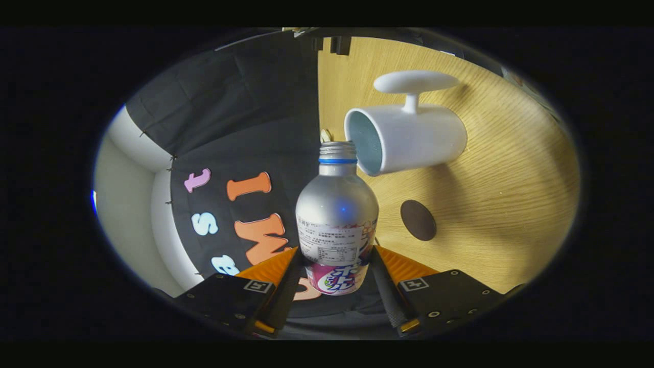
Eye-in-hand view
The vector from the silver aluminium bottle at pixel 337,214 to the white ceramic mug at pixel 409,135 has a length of 0.070 m.
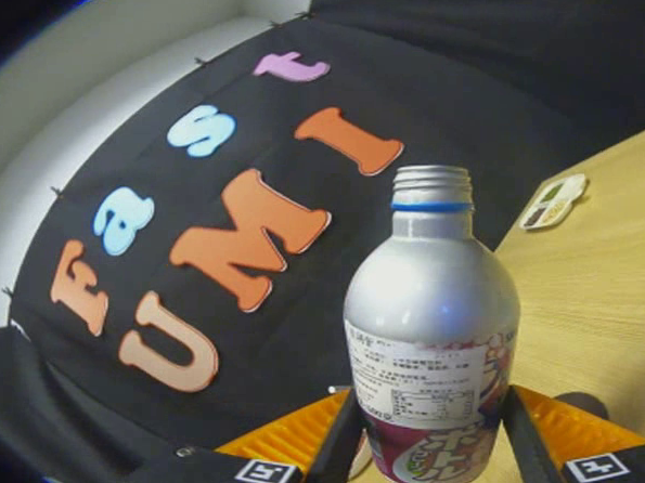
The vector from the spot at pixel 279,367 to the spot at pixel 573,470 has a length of 0.731 m.
